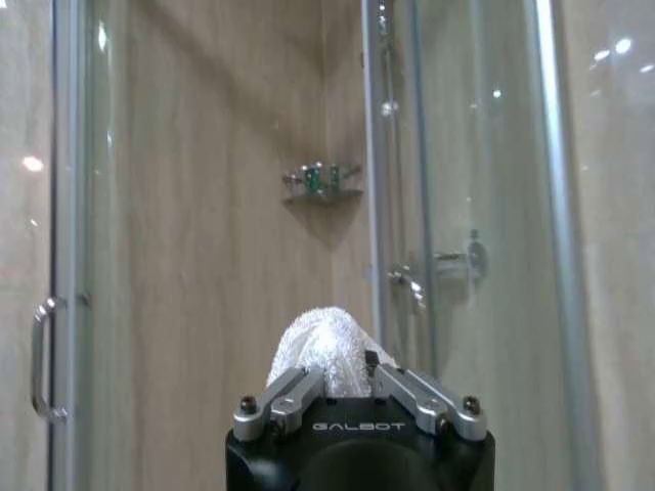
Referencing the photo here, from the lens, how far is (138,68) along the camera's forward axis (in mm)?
1053

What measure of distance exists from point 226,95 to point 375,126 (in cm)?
90.3

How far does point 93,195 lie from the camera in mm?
613

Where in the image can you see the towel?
(319, 348)

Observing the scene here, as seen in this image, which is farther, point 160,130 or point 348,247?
point 348,247

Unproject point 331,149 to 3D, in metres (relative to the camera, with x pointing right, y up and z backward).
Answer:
(0.003, 0.322, -1.408)

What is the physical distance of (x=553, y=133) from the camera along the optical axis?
0.66m

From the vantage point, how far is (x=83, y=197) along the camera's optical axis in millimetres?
599

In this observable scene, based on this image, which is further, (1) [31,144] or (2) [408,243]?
(1) [31,144]

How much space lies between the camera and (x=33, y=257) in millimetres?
899

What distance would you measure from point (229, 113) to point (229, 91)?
0.06 metres

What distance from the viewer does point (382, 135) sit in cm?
49.8

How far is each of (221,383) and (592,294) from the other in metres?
1.05

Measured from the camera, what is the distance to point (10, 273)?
874 mm

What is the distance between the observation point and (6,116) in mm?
894

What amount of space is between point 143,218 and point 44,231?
245 mm

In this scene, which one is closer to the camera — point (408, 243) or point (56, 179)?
point (408, 243)

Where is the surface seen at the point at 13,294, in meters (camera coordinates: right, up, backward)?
(-0.840, -0.086, -0.874)
